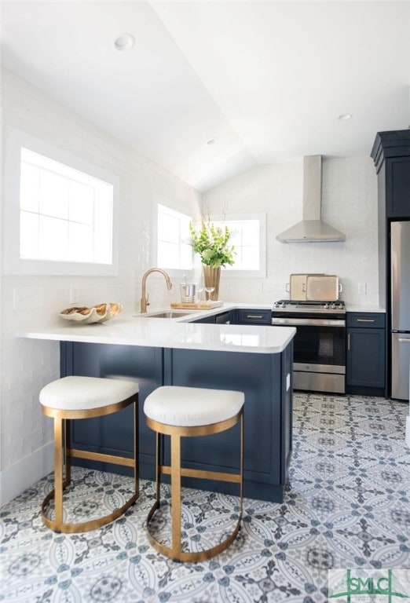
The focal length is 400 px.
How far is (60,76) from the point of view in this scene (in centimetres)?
235

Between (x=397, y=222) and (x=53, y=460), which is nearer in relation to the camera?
(x=53, y=460)

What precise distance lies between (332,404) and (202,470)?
208 cm

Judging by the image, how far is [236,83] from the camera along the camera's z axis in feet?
10.2

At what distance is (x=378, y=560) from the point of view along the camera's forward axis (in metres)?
1.66

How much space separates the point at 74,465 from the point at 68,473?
24 centimetres

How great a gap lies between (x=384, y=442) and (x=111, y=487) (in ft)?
6.34

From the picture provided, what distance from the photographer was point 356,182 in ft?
15.4

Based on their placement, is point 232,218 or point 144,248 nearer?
point 144,248

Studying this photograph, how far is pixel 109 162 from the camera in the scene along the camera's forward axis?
10.2 ft

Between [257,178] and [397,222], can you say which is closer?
[397,222]

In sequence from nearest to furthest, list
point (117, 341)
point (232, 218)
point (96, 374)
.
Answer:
1. point (117, 341)
2. point (96, 374)
3. point (232, 218)

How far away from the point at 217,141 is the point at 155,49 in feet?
5.20

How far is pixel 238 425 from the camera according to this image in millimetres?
2154

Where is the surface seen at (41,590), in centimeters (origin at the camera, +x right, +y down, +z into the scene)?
(-62, 110, 150)

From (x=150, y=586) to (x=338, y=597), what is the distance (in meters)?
0.71

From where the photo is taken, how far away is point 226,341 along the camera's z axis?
1942 millimetres

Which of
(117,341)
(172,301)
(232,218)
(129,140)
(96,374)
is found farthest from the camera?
(232,218)

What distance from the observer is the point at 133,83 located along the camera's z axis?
2686 millimetres

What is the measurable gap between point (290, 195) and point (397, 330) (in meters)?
2.13

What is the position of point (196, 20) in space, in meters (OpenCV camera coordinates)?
(-0.05, -1.74, 2.45)

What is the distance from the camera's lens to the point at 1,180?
206 cm

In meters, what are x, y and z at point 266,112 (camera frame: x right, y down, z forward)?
(0.56, -1.72, 3.62)
